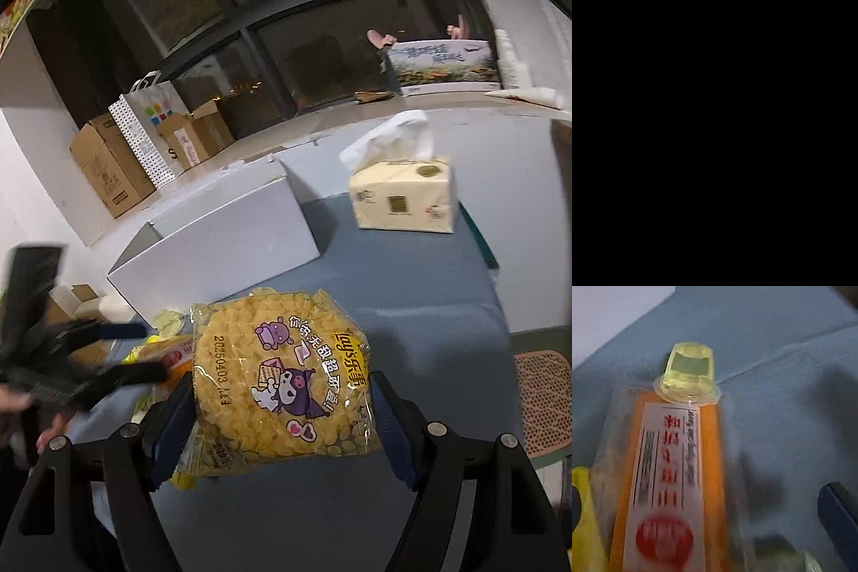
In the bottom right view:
Prompt: Work out how far point (x=733, y=342) is from the camera's viewpoint.
Options: 38 inches | 19 inches | 78 inches | 9 inches
Response: 9 inches

Prompt: Work out how far the yellow packet at pixel (x=584, y=553) is from the camera's viewpoint.
Options: 3 inches | 9 inches | 16 inches | 5 inches
Response: 5 inches

Prompt: Work out how far the yellow jelly cup at pixel (x=690, y=372) is from the camera's viewpoint.
Options: 13 inches | 4 inches | 25 inches | 7 inches
Response: 7 inches

Prompt: Work out how far the orange snack packet at pixel (x=670, y=490) is from the camera's viewpoint.
Options: 8 inches | 5 inches
Response: 5 inches

Prompt: Work out how far point (x=845, y=523) is from the camera's viewpoint.
Options: 7 inches | 14 inches | 4 inches | 28 inches
Response: 4 inches

Prompt: Work out how far point (x=628, y=319) is from the camera's viewpoint.
Options: 2 inches | 4 inches | 9 inches
Response: 9 inches

